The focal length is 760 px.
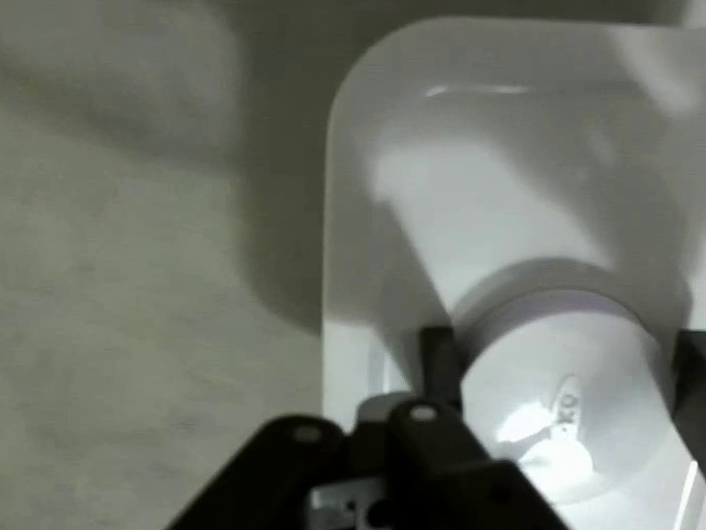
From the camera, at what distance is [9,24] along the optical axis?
22.2cm

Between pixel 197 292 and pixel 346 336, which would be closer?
pixel 346 336

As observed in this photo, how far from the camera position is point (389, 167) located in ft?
0.515

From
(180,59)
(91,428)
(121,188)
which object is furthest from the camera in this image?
(91,428)

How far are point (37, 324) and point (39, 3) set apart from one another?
11.6 cm

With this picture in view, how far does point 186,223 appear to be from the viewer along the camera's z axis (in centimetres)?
25.0

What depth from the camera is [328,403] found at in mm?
173

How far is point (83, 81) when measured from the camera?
22.9cm

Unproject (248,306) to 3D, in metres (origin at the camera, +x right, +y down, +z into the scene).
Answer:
(-0.035, 0.015, 0.266)

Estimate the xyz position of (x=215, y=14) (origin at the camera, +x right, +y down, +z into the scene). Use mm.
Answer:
(-36, -67, 212)

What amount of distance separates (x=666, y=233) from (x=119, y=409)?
220 mm

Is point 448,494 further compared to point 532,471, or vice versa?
point 532,471

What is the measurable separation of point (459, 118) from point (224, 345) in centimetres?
15.2

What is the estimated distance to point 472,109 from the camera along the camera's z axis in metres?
0.153

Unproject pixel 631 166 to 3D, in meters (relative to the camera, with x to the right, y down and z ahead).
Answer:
(0.059, -0.021, 0.157)

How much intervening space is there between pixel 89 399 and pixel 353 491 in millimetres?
212

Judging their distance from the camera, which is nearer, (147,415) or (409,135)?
(409,135)

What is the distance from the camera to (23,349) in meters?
0.290

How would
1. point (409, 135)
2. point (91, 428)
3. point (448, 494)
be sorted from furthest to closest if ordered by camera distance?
point (91, 428) > point (409, 135) > point (448, 494)

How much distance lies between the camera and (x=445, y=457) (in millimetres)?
108

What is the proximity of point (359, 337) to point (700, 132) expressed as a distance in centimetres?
8.5

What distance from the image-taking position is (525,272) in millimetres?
165

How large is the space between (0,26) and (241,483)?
17.1 centimetres
